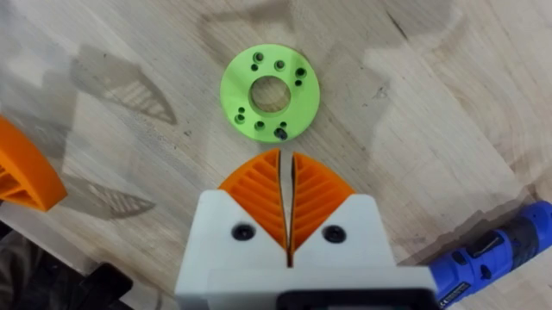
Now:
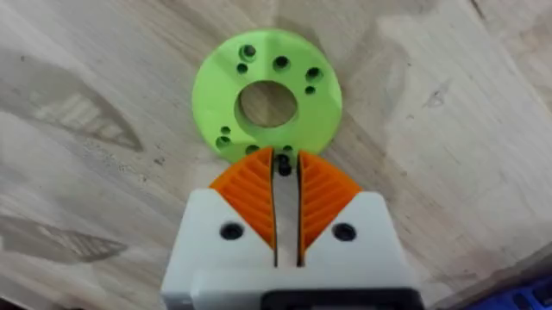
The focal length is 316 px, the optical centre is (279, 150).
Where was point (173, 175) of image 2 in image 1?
[196, 144]
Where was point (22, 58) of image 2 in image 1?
[105, 55]
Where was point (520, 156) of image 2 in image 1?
[445, 137]
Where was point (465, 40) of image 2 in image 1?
[397, 52]
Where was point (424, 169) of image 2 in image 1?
[378, 145]
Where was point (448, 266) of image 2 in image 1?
[403, 230]
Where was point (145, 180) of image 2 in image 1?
[175, 148]
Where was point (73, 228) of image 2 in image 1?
[115, 187]
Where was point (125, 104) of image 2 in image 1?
[169, 89]
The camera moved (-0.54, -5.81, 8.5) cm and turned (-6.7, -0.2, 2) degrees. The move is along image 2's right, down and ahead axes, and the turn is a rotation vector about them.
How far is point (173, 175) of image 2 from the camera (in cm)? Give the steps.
In image 1: (196, 144)
Lens distortion: small
Corrected for the turn = (196, 144) rotated by (6.7, 0.2, -2) degrees = (196, 110)
Disparity in y = 110 − 175 = -65 px
Pixels from centre = 110 − 150 = -40 px
Depth = (focal length × move down − pixels from centre × move ahead) / disparity = (316 × (-5.81) − (-40) × 8.5) / (-65) = (-1835.96 − (-340)) / (-65) = -1495.96 / (-65) = 23.0 cm
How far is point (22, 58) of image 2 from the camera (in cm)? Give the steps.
In image 1: (105, 55)
Lens distortion: small
Corrected for the turn = (105, 55) rotated by (6.7, 0.2, -2) degrees = (95, 20)
Disparity in x = 95 − 22 = 73 px
Pixels from centre = 95 − 279 = -184 px
Depth = (focal length × move right − pixels from centre × move ahead) / disparity = (316 × (-0.54) − (-184) × 8.5) / 73 = (-170.64 − (-1564)) / 73 = 1393.36 / 73 = 19.1 cm
